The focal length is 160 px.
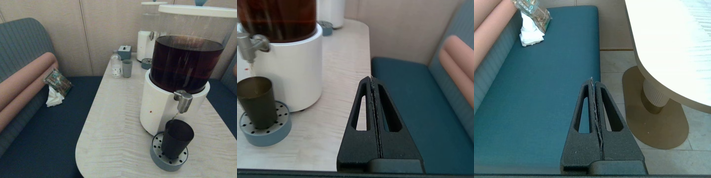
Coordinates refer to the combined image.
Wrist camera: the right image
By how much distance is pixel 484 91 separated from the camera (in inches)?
28.32

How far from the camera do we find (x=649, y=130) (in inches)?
43.28

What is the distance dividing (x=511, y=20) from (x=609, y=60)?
96.1cm

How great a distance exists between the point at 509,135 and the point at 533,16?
2.365 feet

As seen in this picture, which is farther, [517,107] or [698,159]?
[698,159]

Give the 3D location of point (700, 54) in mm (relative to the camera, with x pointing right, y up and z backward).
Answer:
(251, 79, -397)

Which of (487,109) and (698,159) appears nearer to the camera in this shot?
(487,109)

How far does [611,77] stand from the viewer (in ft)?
4.81

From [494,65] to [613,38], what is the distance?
1.15 metres

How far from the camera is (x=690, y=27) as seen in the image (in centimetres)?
47.4

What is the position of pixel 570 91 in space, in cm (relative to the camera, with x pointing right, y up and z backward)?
(-10.0, -1.2, -71.6)

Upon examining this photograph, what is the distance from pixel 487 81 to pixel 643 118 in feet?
3.25

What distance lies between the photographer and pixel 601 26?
1502 millimetres

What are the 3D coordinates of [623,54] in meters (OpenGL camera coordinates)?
(0.312, 0.351, -1.667)

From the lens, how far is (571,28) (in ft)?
3.49

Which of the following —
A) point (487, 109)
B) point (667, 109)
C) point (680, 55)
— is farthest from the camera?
point (667, 109)

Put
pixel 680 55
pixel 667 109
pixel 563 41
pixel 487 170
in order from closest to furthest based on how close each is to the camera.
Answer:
pixel 680 55
pixel 487 170
pixel 563 41
pixel 667 109

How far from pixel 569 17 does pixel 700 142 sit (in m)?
1.20

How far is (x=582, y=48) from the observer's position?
91.5 centimetres

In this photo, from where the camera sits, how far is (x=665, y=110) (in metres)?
1.20

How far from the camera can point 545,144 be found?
1.853 ft

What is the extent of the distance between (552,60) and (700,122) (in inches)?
41.57

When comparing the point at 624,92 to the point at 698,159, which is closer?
the point at 698,159
